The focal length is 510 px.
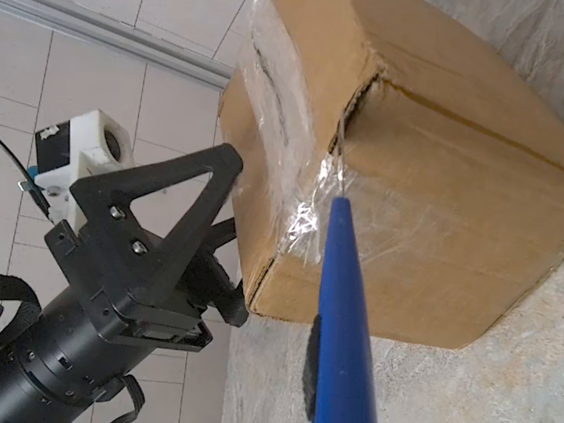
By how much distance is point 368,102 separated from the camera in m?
0.187

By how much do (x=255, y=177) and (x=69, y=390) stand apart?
0.495ft

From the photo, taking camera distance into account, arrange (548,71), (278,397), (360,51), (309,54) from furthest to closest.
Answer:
(278,397), (548,71), (309,54), (360,51)

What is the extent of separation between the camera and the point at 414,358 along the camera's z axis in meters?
0.365

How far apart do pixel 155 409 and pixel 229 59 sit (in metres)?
0.537

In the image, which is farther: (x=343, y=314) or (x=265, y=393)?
(x=265, y=393)

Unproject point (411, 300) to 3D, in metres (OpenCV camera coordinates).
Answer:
(0.072, 0.047, 0.270)

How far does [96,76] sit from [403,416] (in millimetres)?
701

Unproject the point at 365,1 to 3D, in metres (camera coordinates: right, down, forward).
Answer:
(0.038, -0.082, 0.232)

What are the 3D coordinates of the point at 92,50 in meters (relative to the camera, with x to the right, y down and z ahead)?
(-0.283, -0.221, 0.865)

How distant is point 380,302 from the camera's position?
10.49 inches

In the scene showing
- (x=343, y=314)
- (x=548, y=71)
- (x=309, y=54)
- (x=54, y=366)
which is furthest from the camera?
(x=548, y=71)

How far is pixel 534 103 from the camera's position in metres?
0.280

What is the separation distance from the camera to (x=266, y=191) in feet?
0.850

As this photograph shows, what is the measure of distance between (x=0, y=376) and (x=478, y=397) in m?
0.277

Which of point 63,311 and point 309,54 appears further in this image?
point 63,311

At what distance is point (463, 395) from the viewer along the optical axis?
0.310m

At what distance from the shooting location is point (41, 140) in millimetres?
329

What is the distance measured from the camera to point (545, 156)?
0.220 m

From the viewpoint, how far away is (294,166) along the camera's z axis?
229 mm

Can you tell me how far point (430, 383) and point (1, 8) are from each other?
78.8cm

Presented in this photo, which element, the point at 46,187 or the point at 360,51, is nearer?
the point at 360,51

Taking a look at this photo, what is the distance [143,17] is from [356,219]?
717 mm
